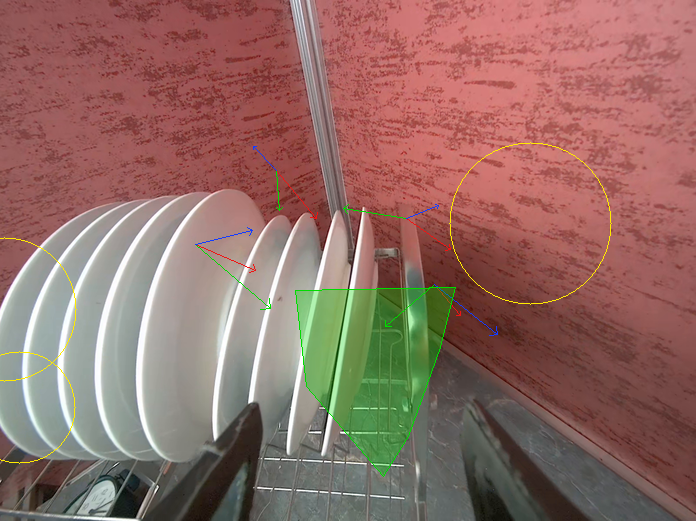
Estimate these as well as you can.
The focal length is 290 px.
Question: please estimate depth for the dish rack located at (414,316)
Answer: around 0.183 meters

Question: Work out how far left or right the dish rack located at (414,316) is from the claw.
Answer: right: 0.038 meters

